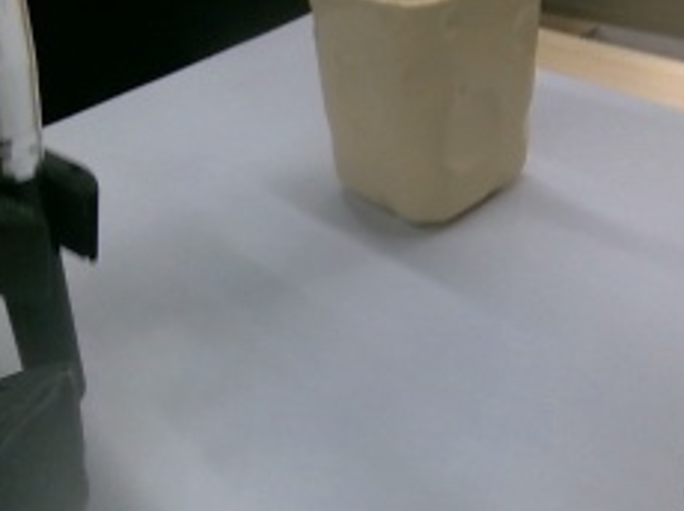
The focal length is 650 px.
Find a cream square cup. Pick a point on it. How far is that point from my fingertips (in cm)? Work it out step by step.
Where the fingertips would meet: pixel (376, 381), depth ≈ 11.2 cm
Cream square cup: pixel (426, 49), depth ≈ 25.2 cm
Forward = object depth − fingertip depth = 25.2 − 11.2 = 14.0 cm
Right of the fingertips ≈ 3.1 cm
Down from the fingertips ≈ -12.2 cm
Straight-line distance = √(forward² + right² + down²) = √(14.0² + 3.1² + (-12.2)²) = 18.8 cm
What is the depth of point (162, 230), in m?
0.35
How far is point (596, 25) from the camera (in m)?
1.38
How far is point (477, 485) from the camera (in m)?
0.22
